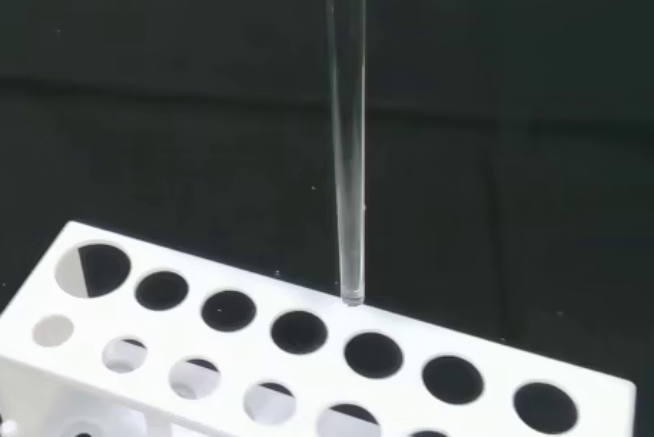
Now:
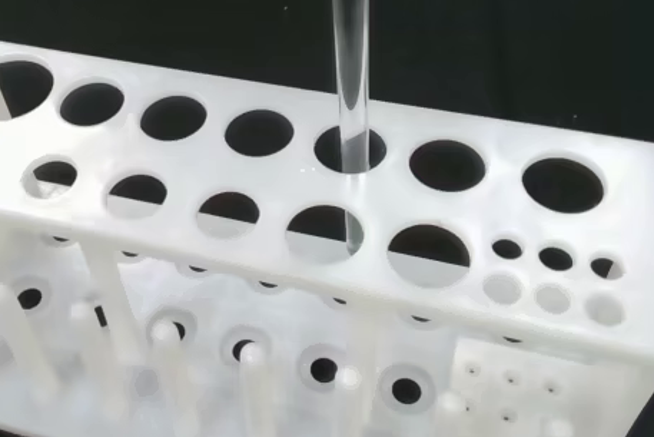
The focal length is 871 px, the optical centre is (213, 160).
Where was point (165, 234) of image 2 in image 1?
[217, 415]
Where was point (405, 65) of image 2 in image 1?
[418, 256]
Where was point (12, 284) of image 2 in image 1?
[70, 428]
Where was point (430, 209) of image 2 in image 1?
[436, 418]
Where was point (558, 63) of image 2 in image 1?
[550, 270]
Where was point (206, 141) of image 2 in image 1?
[255, 334]
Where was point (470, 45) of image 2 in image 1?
[474, 244]
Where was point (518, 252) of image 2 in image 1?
out of view
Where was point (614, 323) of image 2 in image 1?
out of view
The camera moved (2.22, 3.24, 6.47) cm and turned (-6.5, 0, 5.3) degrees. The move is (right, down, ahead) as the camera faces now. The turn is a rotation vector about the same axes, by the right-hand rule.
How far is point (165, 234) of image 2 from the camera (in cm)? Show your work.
In image 1: (217, 415)
Lens distortion: small
Corrected for the turn = (217, 415) rotated by (6.5, 0, -5.3) degrees = (235, 309)
Disparity in y = 309 − 234 = 75 px
Pixels from centre = 309 − 160 = 149 px
Depth = (focal length × move down − pixels from centre × move ahead) ÷ disparity = (871 × 3.24 − 149 × 6.47) ÷ 75 = (2822.04 − 964.03) ÷ 75 = 1858.01 ÷ 75 = 24.8 cm
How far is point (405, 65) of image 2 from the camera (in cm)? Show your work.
In image 1: (418, 256)
Lens distortion: small
Corrected for the turn = (418, 256) rotated by (6.5, 0, -5.3) degrees = (420, 138)
Disparity in y = 138 − 65 = 73 px
Pixels from centre = 138 − 160 = -22 px
Depth = (focal length × move down − pixels from centre × move ahead) ÷ disparity = (871 × 3.24 − (-22) × 6.47) ÷ 73 = (2822.04 − (-142.34)) ÷ 73 = 2964.38 ÷ 73 = 40.6 cm
